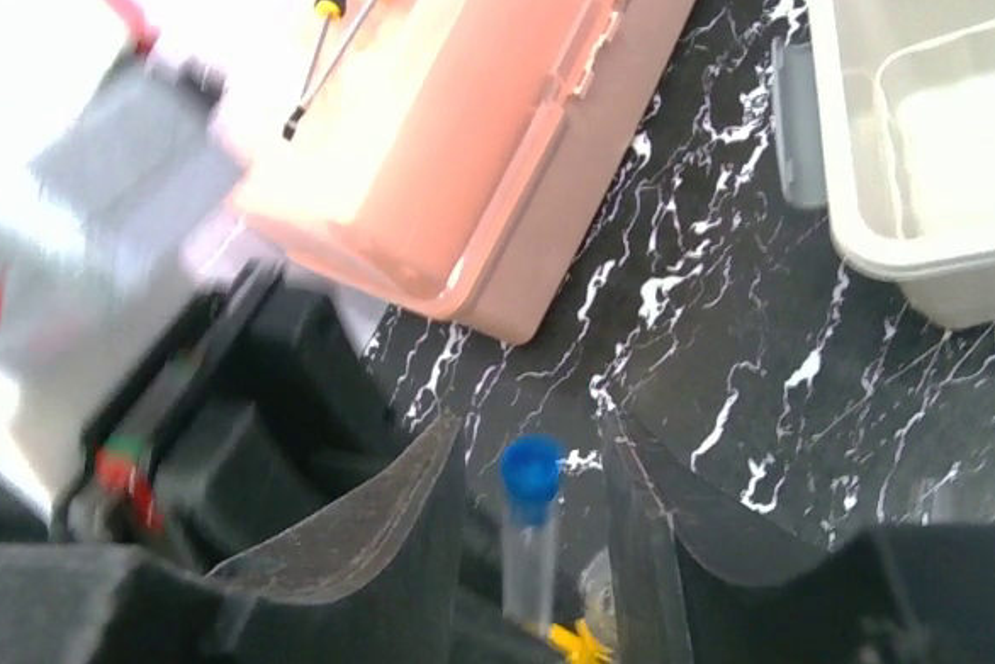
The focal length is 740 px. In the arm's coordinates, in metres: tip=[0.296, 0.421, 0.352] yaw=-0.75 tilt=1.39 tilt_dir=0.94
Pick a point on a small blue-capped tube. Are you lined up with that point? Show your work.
Small blue-capped tube: pixel (522, 540)
Spot straight below the gripper: (862, 600)
Gap right in the picture ≈ -0.021 m
Gap up in the picture ≈ -0.016 m (as if seen from straight overhead; perspective puts the point's pixel above the landing spot)
Picture right, in the arm's axes = (cos(yaw), sin(yaw)) = (cos(-0.75), sin(-0.75)) = (0.732, -0.682)
Picture up, in the arm's axes = (-sin(yaw), cos(yaw)) = (0.682, 0.732)
Move = gap right * picture right + gap up * picture up = -0.021 * (0.732, -0.682) + (-0.016) * (0.682, 0.732) = (-0.026, 0.003) m
New position = tip + move = (0.296, 0.421) + (-0.026, 0.003) = (0.270, 0.424) m
Distance to move = sqrt((-0.026)^2 + 0.003^2) = 0.026 m
Lined up (within 0.02 m)? 0.026 >= 0.02, so no
